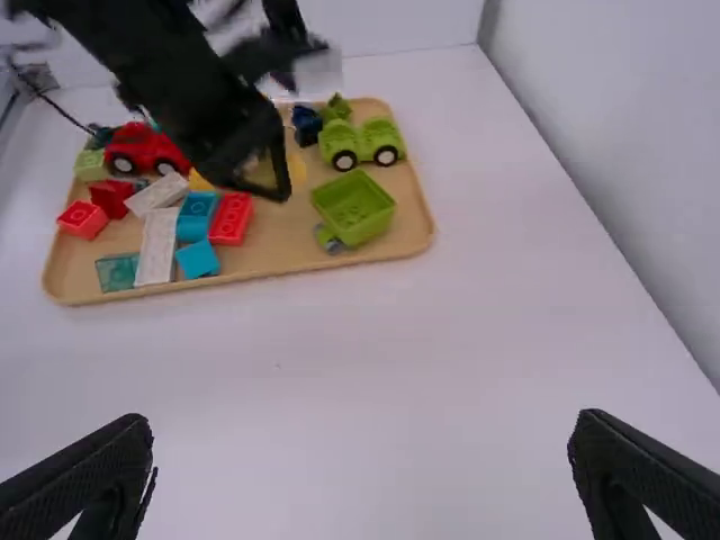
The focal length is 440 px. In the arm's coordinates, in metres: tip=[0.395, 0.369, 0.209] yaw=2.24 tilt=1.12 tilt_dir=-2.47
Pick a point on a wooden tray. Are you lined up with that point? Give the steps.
Wooden tray: pixel (270, 250)
Spot straight below the gripper: below the picture
Error right in the picture ≈ -0.093 m
Error up in the picture ≈ 0.262 m
Picture right, in the arm's axes = (cos(yaw), sin(yaw)) = (cos(2.24), sin(2.24)) = (-0.620, 0.784)
Picture up, in the arm's axes = (-sin(yaw), cos(yaw)) = (-0.784, -0.620)
Move = error right × picture right + error up × picture up = -0.093 × (-0.620, 0.784) + 0.262 × (-0.784, -0.620) = (-0.148, -0.235) m
Target = tip + move = (0.395, 0.369) + (-0.148, -0.235) = (0.247, 0.134) m
Distance to move = √((-0.148)² + (-0.235)²) = 0.278 m
Lined up (within 0.02 m)? 0.278 ≥ 0.02, so no
